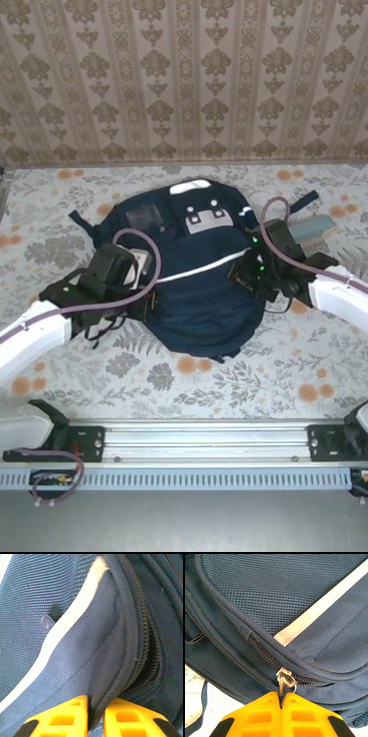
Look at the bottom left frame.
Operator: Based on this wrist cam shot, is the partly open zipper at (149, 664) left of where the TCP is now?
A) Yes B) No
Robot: B
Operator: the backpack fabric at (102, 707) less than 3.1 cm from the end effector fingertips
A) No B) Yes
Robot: B
